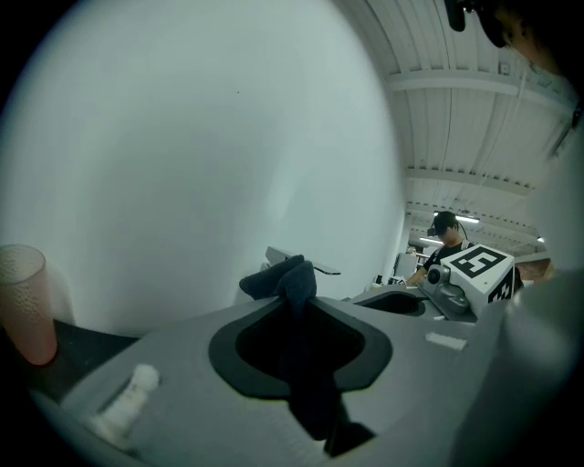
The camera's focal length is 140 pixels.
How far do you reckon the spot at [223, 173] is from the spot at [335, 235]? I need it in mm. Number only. 337
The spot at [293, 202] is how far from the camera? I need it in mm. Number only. 260
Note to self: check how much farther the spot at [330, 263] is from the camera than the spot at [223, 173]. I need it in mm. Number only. 254
